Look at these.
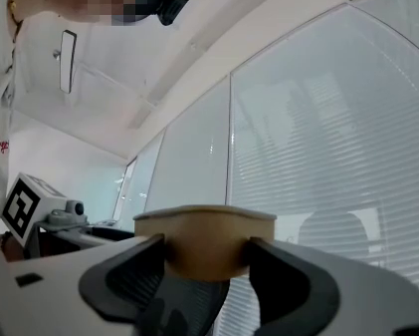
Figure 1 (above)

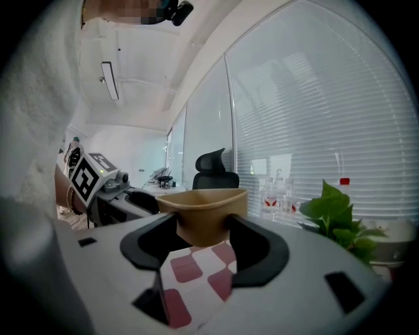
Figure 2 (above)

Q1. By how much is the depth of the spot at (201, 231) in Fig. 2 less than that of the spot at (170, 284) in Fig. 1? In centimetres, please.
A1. 49.5 centimetres.

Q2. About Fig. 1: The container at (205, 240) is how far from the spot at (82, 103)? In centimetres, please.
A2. 402.4 centimetres.

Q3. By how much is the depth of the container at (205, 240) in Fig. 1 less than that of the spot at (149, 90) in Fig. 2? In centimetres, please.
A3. 212.2 centimetres.

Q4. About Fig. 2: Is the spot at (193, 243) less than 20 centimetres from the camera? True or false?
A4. True.

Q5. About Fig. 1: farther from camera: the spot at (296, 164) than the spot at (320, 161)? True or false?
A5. True.

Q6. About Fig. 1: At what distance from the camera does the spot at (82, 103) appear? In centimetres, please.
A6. 257.1 centimetres.

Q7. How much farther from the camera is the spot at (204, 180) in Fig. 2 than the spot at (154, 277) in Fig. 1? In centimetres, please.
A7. 73.0 centimetres.

